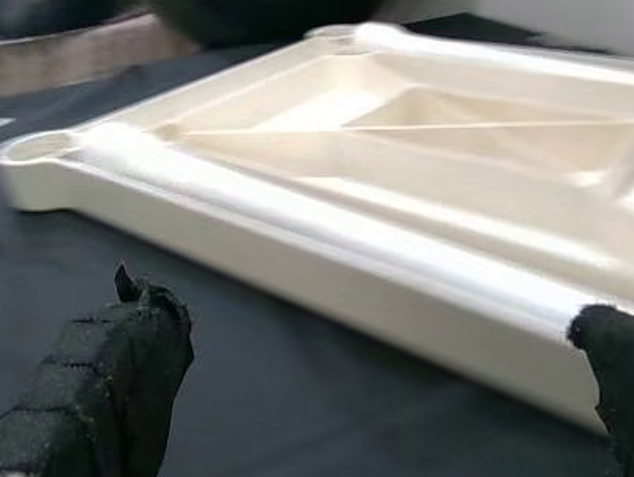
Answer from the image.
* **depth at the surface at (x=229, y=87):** 20.1 inches
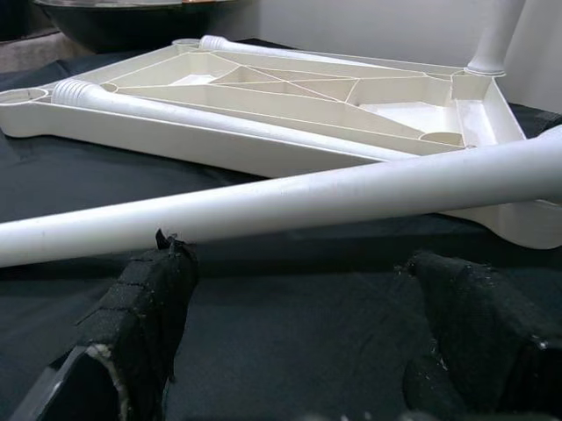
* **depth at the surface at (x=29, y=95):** 14.8 inches
